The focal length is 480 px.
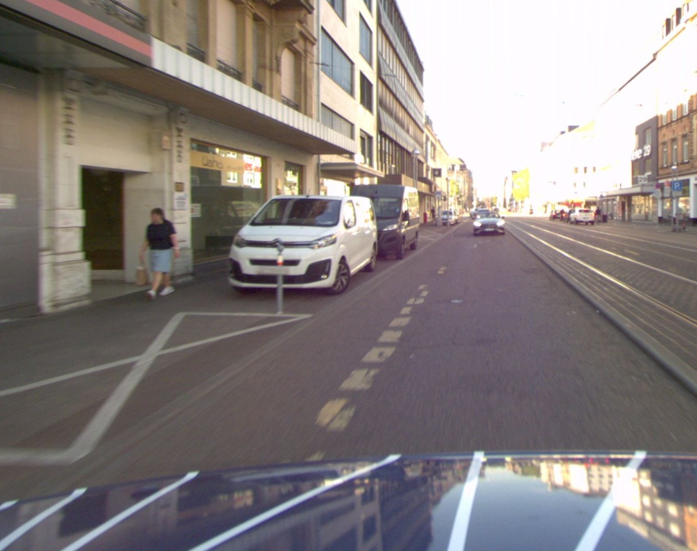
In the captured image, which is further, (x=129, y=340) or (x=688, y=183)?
(x=688, y=183)

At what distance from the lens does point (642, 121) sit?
41.9 metres

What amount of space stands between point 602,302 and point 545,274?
13.0 ft

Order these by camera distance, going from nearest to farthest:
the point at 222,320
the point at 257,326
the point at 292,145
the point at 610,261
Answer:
the point at 257,326 < the point at 222,320 < the point at 610,261 < the point at 292,145

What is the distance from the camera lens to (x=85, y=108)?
30.7 ft

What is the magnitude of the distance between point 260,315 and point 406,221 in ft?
25.9

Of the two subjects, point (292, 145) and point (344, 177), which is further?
point (344, 177)

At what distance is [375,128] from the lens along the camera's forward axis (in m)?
28.9

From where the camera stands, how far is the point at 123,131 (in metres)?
10.2

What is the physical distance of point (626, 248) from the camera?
15.5 m

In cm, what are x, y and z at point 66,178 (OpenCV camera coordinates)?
(-410, -156, 863)

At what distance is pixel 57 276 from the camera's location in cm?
855

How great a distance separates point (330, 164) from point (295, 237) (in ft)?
41.0

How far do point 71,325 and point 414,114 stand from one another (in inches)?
1488

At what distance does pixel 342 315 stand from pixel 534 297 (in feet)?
11.1

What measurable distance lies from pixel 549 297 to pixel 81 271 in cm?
770

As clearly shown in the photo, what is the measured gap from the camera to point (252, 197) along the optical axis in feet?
51.7

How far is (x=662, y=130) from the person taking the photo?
3669cm

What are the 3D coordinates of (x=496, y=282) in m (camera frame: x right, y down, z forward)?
(3.36, 0.18, 10.43)

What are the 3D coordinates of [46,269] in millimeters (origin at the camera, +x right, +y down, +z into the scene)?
(-4189, -175, 8524)

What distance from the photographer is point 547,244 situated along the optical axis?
18.9 metres

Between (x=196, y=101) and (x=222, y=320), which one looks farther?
(x=196, y=101)

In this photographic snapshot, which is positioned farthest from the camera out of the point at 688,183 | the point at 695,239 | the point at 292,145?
the point at 688,183
